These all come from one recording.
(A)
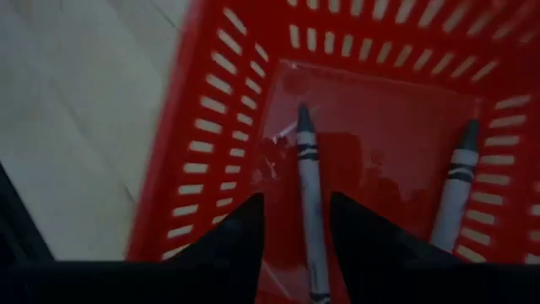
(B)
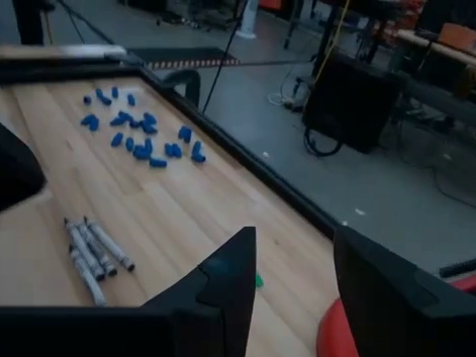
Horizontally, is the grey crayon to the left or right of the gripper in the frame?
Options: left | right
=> left
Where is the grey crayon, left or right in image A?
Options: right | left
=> right
